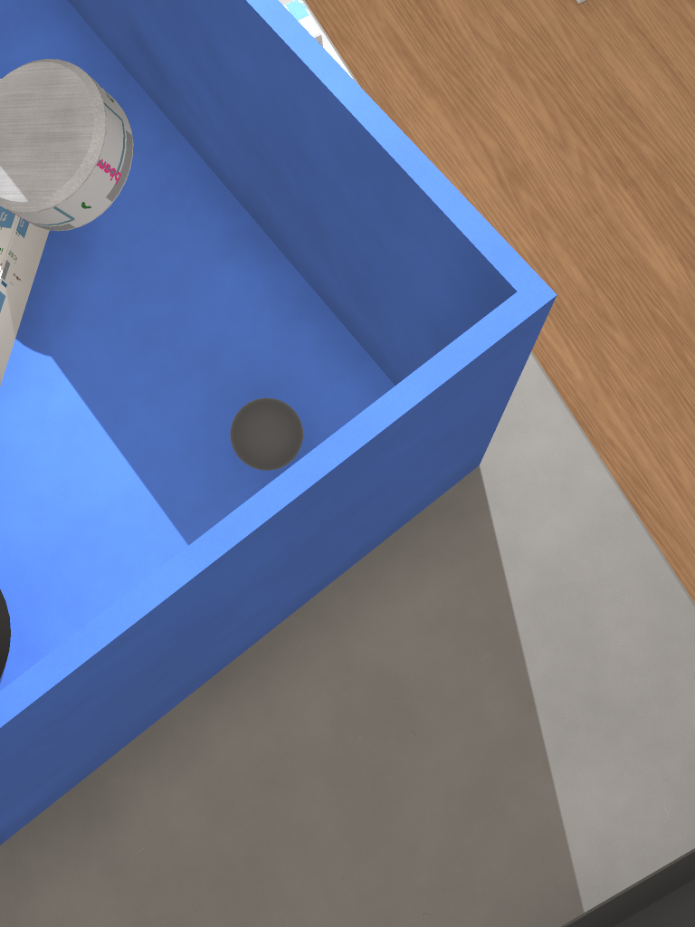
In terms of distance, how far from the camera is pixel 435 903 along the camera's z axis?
1.257 ft

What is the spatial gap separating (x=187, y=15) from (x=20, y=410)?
0.245 metres

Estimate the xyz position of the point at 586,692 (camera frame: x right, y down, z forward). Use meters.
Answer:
(0.125, 0.120, 0.400)

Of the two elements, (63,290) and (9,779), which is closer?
(9,779)

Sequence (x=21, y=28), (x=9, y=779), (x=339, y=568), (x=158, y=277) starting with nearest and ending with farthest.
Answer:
(x=9, y=779) → (x=339, y=568) → (x=158, y=277) → (x=21, y=28)

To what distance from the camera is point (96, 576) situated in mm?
429

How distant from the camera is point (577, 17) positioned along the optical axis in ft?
5.096

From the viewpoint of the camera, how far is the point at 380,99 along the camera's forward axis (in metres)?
1.542

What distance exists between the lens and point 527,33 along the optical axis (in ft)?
5.094

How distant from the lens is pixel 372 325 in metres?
0.392

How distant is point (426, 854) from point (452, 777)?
0.129 feet

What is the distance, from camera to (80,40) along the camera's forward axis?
1.675ft

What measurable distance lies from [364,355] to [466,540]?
0.122 metres

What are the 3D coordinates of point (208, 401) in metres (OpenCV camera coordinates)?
(-0.081, -0.036, 0.447)

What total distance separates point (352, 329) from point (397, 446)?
0.210 metres

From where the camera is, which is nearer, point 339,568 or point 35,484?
point 339,568

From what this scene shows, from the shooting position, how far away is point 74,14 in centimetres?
51.5
